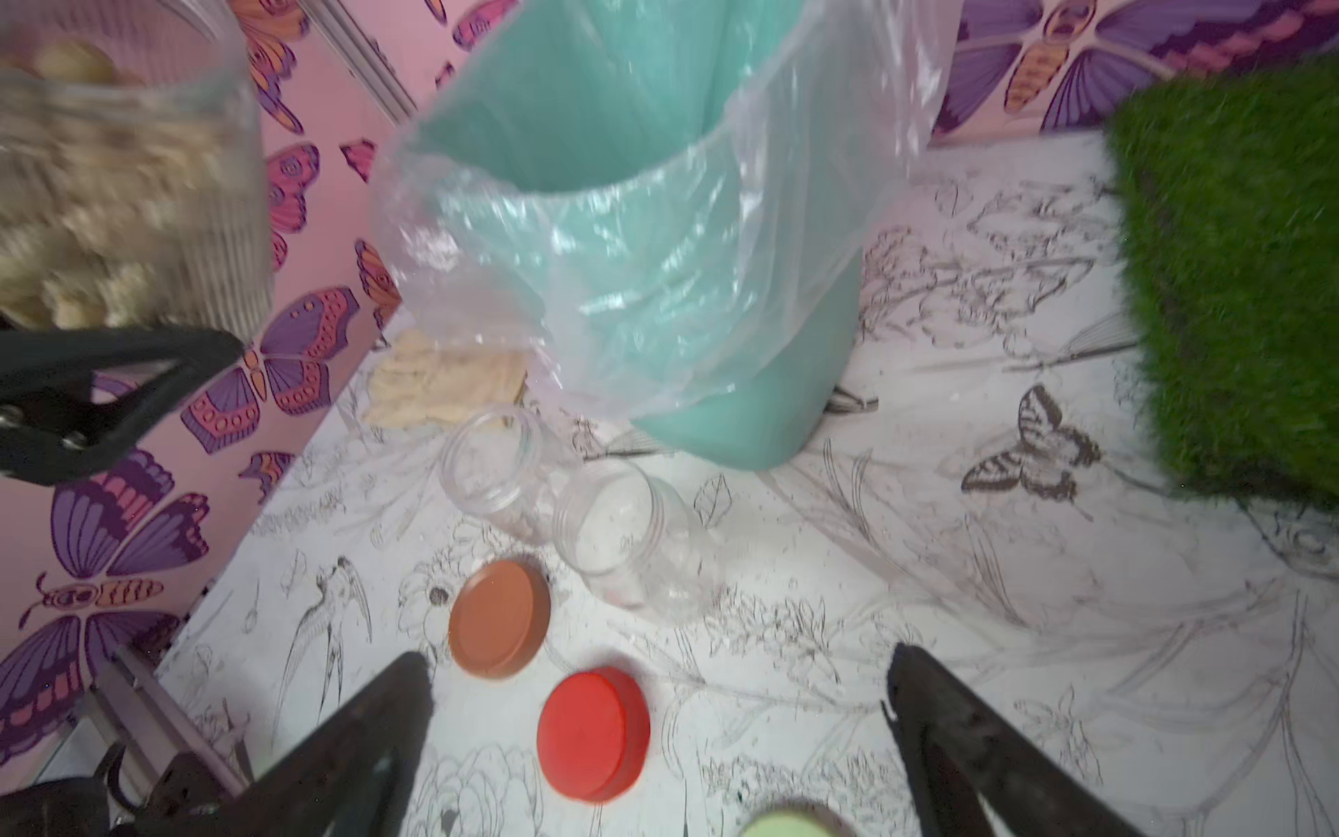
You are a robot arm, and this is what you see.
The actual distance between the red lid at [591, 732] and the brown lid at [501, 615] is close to 12 cm.
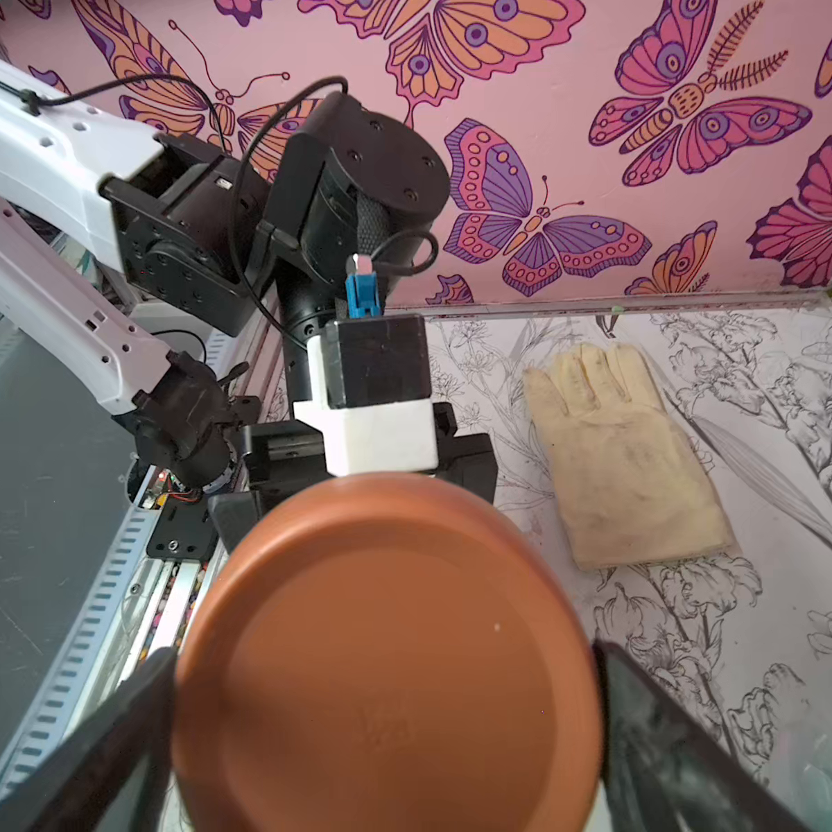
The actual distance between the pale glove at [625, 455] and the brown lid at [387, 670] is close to 45 cm.
